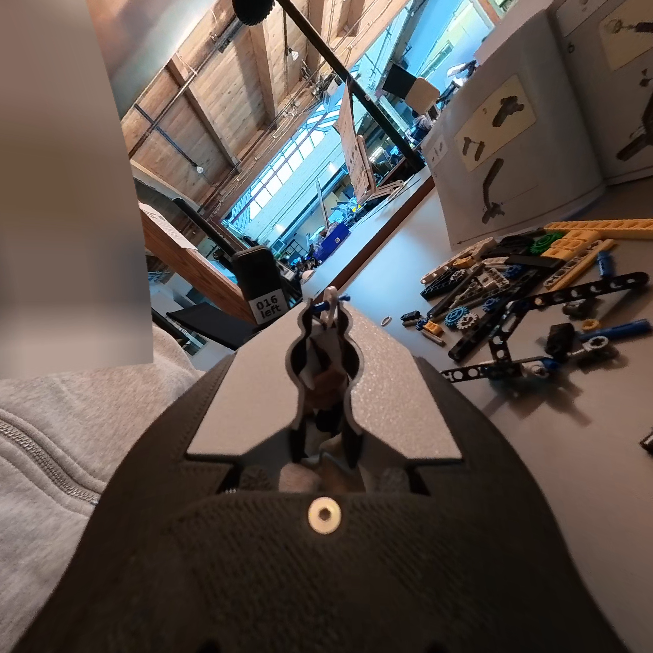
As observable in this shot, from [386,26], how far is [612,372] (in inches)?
286.44

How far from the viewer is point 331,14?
4.320 m

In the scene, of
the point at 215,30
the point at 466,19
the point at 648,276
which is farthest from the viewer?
the point at 466,19

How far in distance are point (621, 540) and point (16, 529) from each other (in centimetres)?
25.8

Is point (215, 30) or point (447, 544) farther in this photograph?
point (215, 30)

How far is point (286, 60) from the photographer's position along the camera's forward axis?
4556 millimetres

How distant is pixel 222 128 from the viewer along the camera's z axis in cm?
463.1

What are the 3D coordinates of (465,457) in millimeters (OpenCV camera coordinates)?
(32, 30, 64)

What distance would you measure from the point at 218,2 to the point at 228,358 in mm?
4468

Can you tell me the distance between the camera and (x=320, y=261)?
2.203 m

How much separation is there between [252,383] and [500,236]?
0.301 meters

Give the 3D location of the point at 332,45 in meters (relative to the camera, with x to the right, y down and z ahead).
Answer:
(0.107, -5.057, 4.923)

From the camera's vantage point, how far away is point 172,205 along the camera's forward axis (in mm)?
4701

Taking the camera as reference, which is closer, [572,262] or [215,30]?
[572,262]

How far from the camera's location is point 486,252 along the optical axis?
273 mm

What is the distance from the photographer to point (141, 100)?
3029mm

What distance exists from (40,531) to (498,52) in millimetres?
408

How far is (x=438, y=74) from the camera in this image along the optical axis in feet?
16.269

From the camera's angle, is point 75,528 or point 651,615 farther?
point 75,528

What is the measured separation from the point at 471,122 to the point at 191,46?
13.862 ft

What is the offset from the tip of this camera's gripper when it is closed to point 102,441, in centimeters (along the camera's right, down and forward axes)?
(-16.3, 9.9, 4.7)

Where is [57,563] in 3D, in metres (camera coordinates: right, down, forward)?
(-0.137, 0.121, 0.140)

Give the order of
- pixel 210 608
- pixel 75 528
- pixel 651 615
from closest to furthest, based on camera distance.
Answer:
pixel 210 608 < pixel 651 615 < pixel 75 528

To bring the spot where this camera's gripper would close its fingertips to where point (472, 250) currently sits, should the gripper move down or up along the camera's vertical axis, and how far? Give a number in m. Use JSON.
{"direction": "up", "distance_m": 0.068}

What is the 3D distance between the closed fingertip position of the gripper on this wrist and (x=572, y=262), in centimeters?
16.4

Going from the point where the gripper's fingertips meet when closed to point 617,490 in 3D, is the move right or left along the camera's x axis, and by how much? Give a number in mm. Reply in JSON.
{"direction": "right", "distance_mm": 99}

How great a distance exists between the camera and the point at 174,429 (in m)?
0.069
